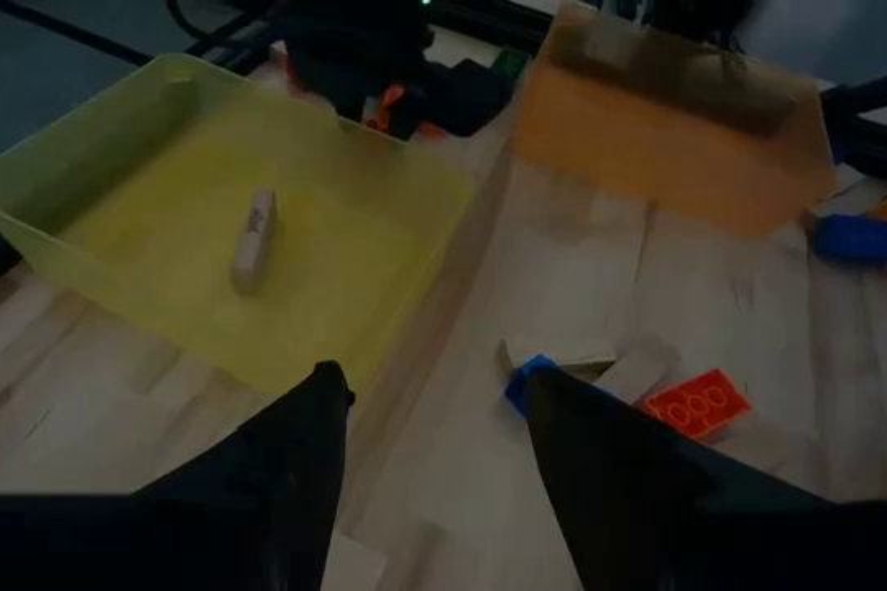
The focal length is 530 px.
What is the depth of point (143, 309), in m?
0.303
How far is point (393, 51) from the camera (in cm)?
34.0
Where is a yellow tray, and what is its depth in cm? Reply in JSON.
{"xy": [114, 196], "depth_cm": 38.9}
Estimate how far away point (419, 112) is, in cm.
37.6
